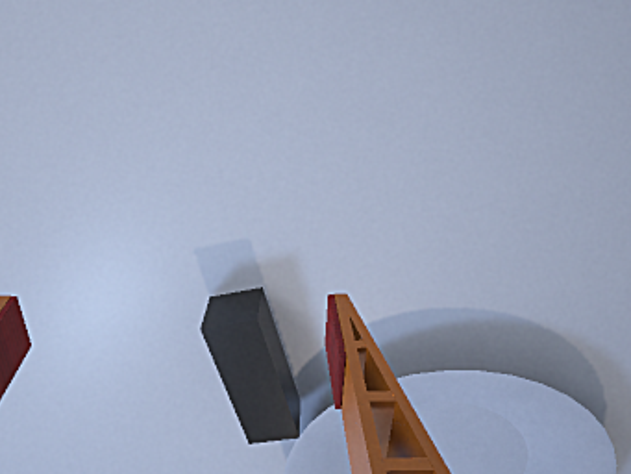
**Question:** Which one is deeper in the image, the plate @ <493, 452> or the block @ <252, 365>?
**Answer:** The plate.

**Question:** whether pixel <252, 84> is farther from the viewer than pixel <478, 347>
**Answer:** No.

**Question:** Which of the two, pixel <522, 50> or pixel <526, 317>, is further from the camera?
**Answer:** Pixel <526, 317>.

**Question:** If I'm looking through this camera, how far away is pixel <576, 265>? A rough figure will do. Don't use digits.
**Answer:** Twenty-six centimetres.

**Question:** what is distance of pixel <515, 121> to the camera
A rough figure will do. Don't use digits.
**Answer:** Twenty-two centimetres.

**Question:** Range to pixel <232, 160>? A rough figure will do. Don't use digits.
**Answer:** Twenty-three centimetres.

